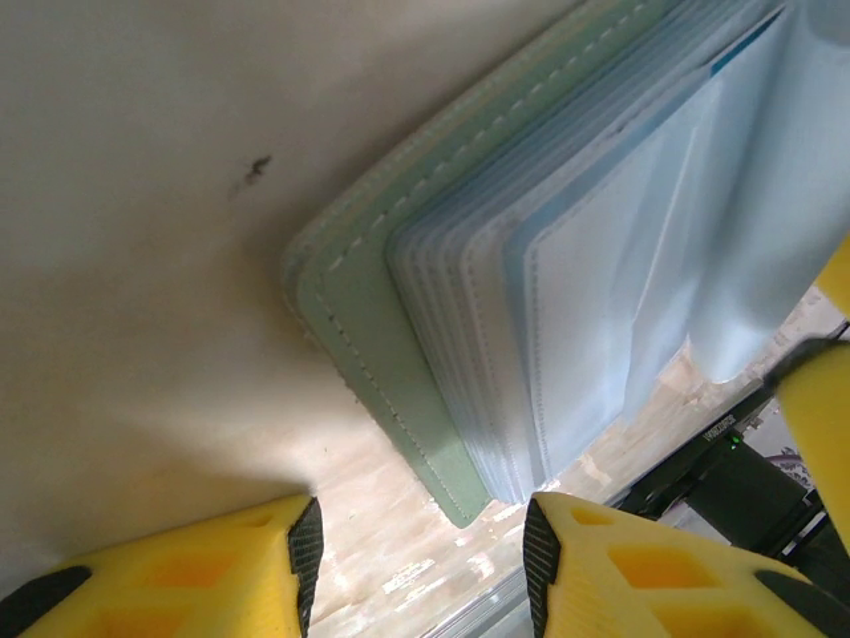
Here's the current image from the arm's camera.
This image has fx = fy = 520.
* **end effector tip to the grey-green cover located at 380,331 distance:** 46 millimetres
